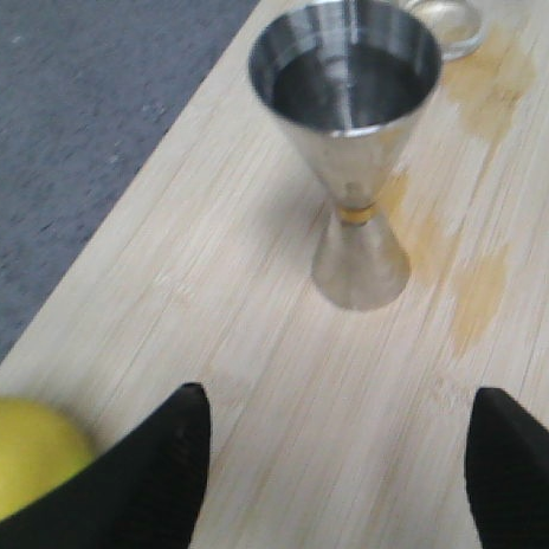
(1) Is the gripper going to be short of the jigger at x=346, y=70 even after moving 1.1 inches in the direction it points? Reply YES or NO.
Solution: YES
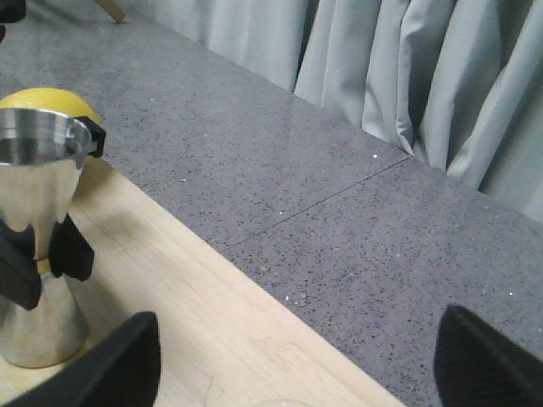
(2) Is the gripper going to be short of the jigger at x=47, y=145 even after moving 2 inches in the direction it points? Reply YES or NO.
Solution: YES
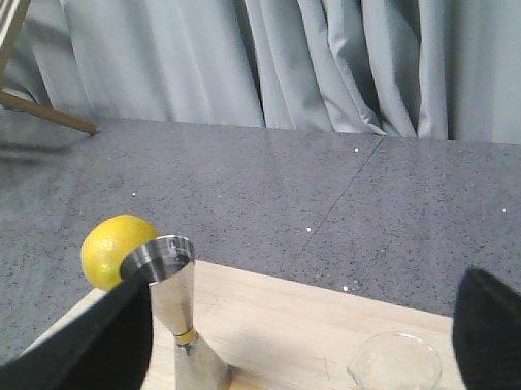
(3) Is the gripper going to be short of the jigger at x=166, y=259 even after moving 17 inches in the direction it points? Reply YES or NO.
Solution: NO
